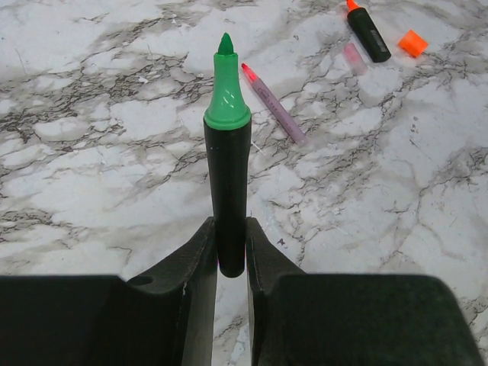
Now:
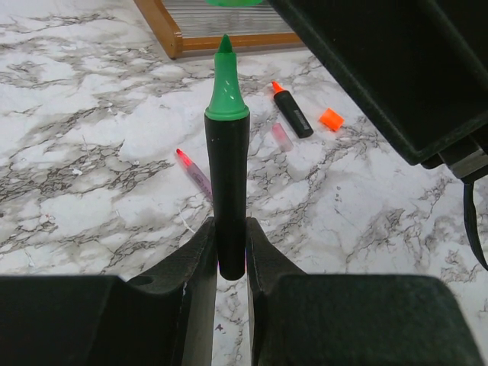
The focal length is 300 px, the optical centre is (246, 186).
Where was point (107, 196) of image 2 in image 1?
[172, 105]
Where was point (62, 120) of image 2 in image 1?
[128, 28]
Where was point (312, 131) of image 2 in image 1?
[389, 55]
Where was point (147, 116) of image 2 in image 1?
[211, 29]
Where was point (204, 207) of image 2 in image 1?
[269, 125]
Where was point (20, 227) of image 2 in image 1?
[93, 127]
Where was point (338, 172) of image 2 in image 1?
[417, 102]
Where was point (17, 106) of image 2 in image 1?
[85, 13]
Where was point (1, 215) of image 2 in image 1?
[76, 115]
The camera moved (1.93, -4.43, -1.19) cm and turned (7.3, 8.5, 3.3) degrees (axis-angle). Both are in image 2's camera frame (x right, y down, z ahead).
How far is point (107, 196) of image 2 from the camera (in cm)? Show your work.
In image 1: (172, 105)
Lens distortion: small
Corrected for the turn = (172, 105) rotated by (-7.3, -8.5, -3.3) degrees = (122, 148)
Parallax in y = 148 - 196 = -48 px
Pixels from centre = 148 - 186 = -38 px
Depth = (focal length * move down - pixels from centre * move ahead) / parallax = (300 * (-4.43) - (-38) * (-1.19)) / (-48) = (-1329 - 45.22) / (-48) = -1374.22 / (-48) = 28.6 cm
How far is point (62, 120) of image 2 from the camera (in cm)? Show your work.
In image 1: (128, 28)
Lens distortion: small
Corrected for the turn = (128, 28) rotated by (-7.3, -8.5, -3.3) degrees = (73, 73)
Parallax in y = 73 - 120 = -47 px
Pixels from centre = 73 - 186 = -113 px
Depth = (focal length * move down - pixels from centre * move ahead) / parallax = (300 * (-4.43) - (-113) * (-1.19)) / (-47) = (-1329 - 134.47) / (-47) = -1463.47 / (-47) = 31.1 cm
